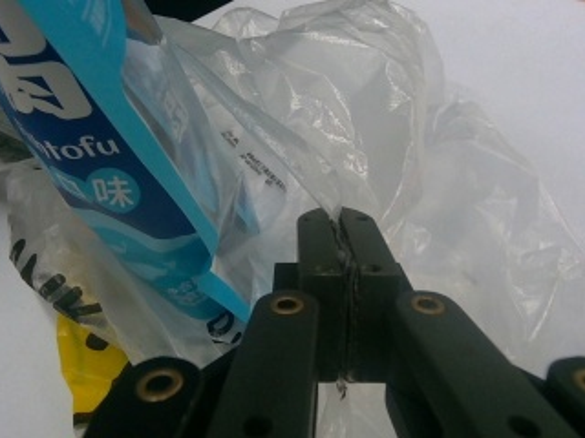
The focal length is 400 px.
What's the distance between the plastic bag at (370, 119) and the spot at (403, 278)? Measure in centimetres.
11.4 centimeters.
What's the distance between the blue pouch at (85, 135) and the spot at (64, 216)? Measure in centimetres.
11.6 centimeters.
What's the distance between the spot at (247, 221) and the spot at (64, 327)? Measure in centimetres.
13.0 centimeters.
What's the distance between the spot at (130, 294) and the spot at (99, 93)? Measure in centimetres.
11.9 centimeters.
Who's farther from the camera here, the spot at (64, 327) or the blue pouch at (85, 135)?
The spot at (64, 327).
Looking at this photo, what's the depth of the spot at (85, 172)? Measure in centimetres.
11.0 centimeters.
